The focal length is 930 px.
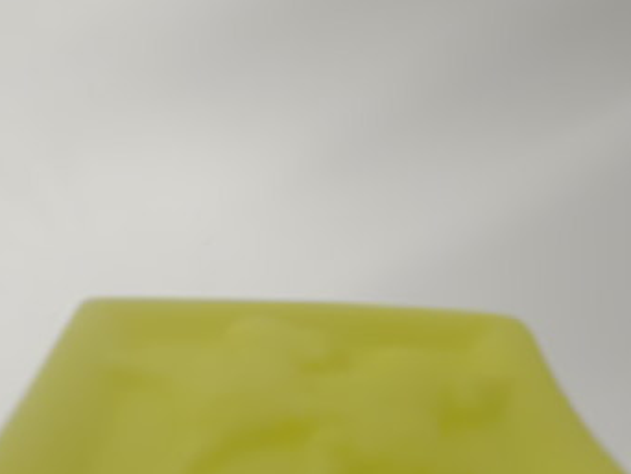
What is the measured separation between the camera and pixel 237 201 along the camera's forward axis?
1.195 ft

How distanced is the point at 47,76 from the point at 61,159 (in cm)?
3.1

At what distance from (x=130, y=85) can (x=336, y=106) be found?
0.255 ft

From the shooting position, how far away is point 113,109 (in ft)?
1.170

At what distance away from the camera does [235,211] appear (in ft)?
1.198

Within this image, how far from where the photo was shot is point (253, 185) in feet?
1.190

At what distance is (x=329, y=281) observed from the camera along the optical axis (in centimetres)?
37.2

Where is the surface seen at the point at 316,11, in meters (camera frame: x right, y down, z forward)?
(0.000, -0.082, 0.349)

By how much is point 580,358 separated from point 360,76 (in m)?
0.144

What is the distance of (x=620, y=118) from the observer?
359 mm

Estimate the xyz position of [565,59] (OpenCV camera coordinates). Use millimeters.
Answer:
(92, -65, 354)

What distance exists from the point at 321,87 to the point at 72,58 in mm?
93

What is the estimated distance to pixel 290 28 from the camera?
1.149 feet

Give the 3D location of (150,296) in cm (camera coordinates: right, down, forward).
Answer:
(-6.6, 2.4, 37.1)

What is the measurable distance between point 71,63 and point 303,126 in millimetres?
89

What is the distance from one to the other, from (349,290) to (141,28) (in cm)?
12.7

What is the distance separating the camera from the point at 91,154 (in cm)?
36.0

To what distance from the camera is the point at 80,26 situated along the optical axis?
1.149 ft
